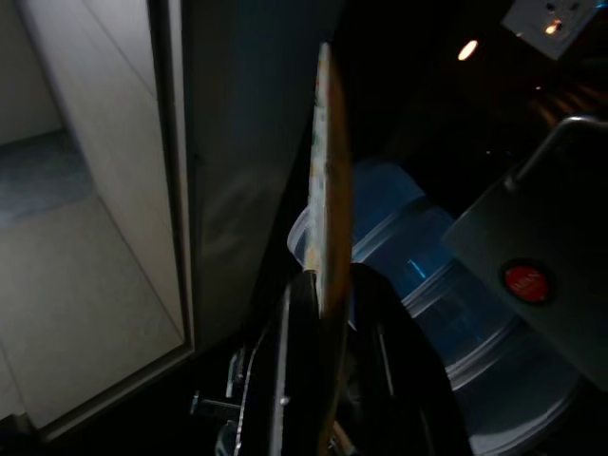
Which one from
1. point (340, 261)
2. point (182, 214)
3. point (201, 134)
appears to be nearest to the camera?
point (340, 261)

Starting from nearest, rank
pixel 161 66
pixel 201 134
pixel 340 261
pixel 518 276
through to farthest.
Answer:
pixel 340 261 → pixel 518 276 → pixel 161 66 → pixel 201 134

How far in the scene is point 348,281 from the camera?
87mm

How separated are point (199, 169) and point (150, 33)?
24.5 cm

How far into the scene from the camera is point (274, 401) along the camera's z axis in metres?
0.067

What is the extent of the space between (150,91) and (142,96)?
0.051 meters

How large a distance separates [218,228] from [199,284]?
0.807 ft

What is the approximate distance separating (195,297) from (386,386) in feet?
3.538

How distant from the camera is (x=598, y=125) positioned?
0.775ft

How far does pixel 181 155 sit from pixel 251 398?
0.562 meters

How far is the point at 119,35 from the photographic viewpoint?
1.751 feet

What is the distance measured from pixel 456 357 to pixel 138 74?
576 mm

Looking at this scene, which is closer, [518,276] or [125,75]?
[518,276]

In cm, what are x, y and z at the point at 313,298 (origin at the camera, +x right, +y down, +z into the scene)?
(0.2, 1.8, 8.5)

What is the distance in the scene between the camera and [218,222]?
83.5 cm

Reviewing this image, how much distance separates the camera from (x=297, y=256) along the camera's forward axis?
0.629 meters

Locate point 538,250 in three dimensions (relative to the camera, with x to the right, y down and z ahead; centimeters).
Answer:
(20.0, 2.6, 32.3)

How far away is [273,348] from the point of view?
0.244ft

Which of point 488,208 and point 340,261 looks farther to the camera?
point 488,208

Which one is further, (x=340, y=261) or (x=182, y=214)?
(x=182, y=214)

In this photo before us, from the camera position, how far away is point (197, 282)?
1.005 meters

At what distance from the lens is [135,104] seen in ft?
2.047

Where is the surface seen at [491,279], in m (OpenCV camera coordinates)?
(0.181, 0.058, 0.364)
